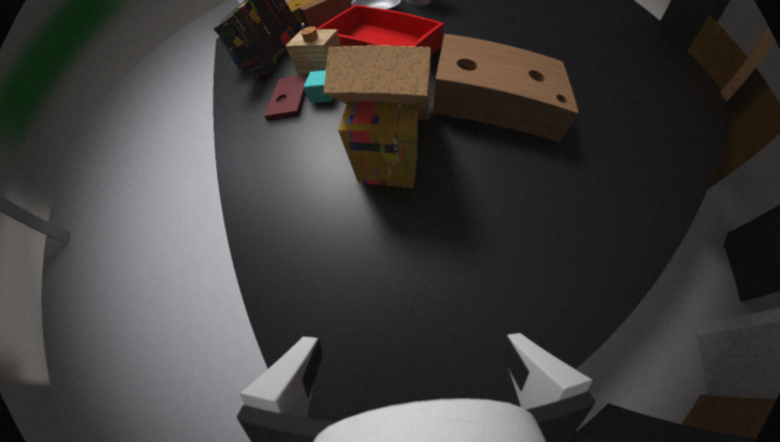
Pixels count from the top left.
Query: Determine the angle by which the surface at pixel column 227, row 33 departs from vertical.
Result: 0°
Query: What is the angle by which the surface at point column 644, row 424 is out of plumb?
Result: 0°
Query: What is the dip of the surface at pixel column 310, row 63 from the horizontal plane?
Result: 90°
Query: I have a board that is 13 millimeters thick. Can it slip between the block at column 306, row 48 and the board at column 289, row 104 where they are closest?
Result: no
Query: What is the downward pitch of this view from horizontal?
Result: 69°
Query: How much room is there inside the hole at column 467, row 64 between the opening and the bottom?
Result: 15 millimeters
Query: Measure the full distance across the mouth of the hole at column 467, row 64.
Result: 24 millimeters
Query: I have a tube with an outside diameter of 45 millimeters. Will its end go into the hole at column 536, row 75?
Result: no
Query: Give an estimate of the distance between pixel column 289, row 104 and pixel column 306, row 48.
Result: 84 millimeters
